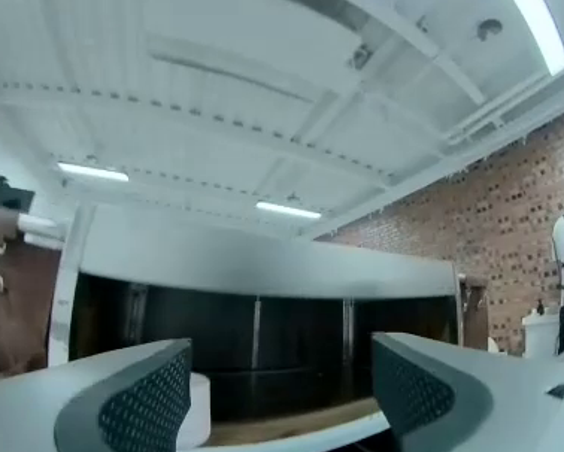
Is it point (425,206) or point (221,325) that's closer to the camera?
That would be point (221,325).
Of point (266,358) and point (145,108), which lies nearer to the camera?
Point (266,358) is closer.
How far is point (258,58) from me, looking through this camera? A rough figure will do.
It's 1.4m away.
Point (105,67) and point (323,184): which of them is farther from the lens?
It's point (323,184).
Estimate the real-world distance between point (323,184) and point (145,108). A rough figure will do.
Roughly 3.0m in a straight line.
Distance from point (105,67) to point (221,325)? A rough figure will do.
That's roughly 2.7m.
